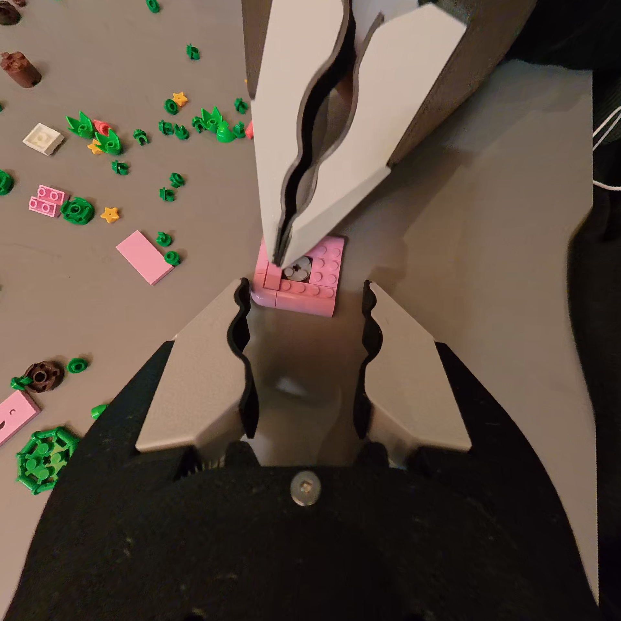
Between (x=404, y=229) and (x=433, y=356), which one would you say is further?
(x=404, y=229)

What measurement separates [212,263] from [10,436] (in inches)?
5.18

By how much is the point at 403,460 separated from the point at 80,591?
0.211 feet

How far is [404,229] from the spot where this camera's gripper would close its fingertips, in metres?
0.069

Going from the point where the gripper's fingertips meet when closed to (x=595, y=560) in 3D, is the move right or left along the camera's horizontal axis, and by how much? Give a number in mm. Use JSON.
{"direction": "right", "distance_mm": 139}

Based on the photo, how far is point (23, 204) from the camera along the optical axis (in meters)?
0.158

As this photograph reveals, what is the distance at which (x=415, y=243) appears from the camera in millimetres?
161

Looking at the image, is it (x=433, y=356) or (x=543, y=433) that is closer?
(x=433, y=356)

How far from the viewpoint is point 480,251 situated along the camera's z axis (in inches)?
6.33

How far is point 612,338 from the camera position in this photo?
139 mm

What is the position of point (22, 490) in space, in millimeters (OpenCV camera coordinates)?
(-140, 88, 127)

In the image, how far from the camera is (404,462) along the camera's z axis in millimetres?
66

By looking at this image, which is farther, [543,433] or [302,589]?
[543,433]

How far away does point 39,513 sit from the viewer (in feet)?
0.410

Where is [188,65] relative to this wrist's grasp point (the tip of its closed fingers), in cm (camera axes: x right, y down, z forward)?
(-8.5, -15.7, 3.0)

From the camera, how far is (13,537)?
0.123m

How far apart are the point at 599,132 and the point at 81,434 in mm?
433

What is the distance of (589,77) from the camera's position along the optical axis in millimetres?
190

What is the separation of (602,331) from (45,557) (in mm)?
229

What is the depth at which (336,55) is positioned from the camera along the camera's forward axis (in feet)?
0.284

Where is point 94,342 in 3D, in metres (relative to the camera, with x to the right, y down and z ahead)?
(-0.118, 0.017, 0.143)

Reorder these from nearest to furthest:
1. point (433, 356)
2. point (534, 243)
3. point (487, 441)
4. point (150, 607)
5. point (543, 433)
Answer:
point (150, 607) → point (487, 441) → point (433, 356) → point (543, 433) → point (534, 243)

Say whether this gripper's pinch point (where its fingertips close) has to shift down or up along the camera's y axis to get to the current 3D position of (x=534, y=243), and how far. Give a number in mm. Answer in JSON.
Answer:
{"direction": "up", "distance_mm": 28}

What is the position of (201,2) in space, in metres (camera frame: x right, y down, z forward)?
(-0.081, -0.230, 0.195)

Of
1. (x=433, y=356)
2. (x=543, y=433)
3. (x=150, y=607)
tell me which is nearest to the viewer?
(x=150, y=607)

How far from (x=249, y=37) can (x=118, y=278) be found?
0.433ft

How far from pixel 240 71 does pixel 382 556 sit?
258mm
